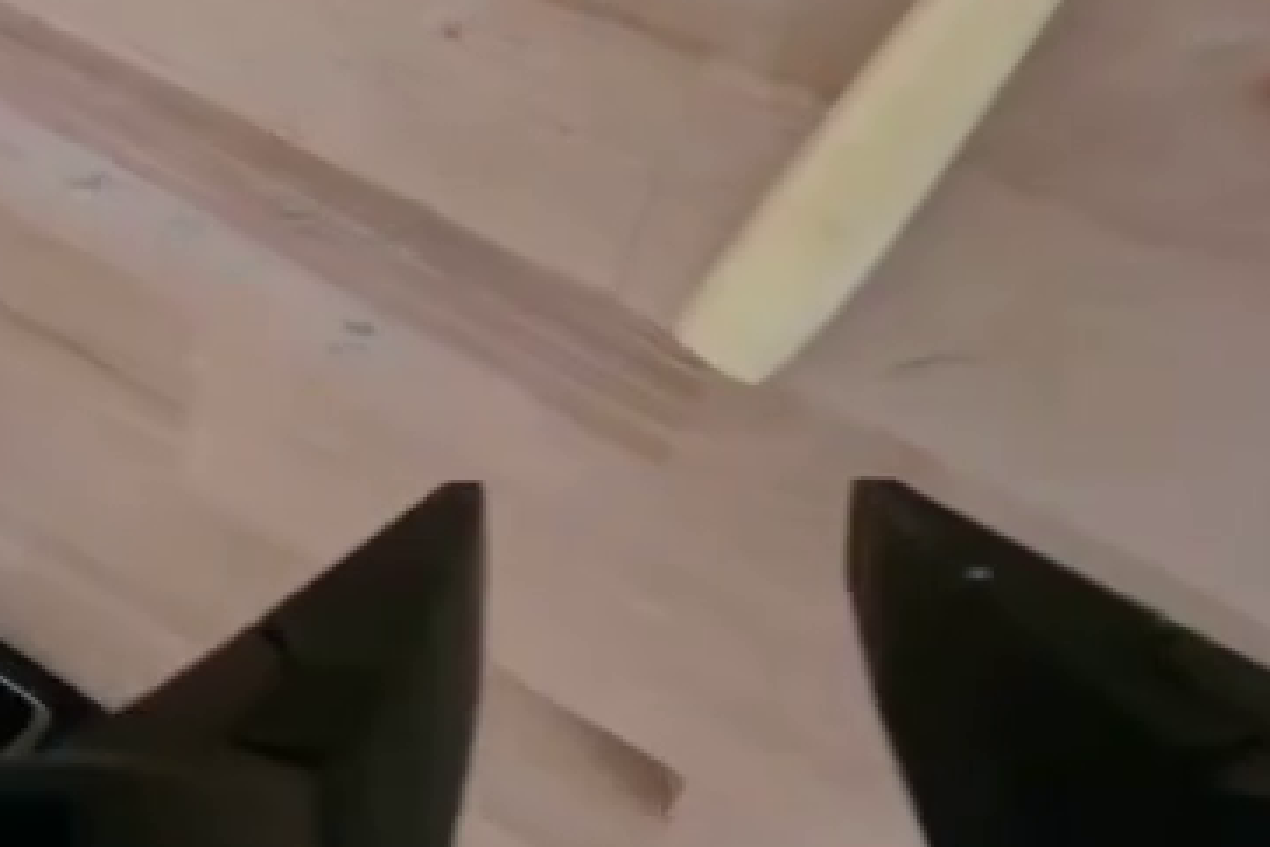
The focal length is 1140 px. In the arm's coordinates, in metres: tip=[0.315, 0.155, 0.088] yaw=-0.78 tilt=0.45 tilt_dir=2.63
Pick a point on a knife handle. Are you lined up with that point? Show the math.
Knife handle: at (848, 190)
Spot straight below the gripper: (839, 239)
Gap right in the picture ≈ -0.001 m
Gap up in the picture ≈ 0.008 m
Picture right, in the arm's axes = (cos(yaw), sin(yaw)) = (cos(-0.78), sin(-0.78)) = (0.711, -0.703)
Picture up, in the arm's axes = (-sin(yaw), cos(yaw)) = (0.703, 0.711)
Move = gap right × picture right + gap up × picture up = -0.001 × (0.711, -0.703) + 0.008 × (0.703, 0.711) = (0.005, 0.006) m
Goal = tip + move = (0.315, 0.155) + (0.005, 0.006) = (0.320, 0.161) m
Length of the move = √(0.005² + 0.006²) = 0.008 m
Lined up (within 0.02 m)? 0.008 < 0.02, so yes
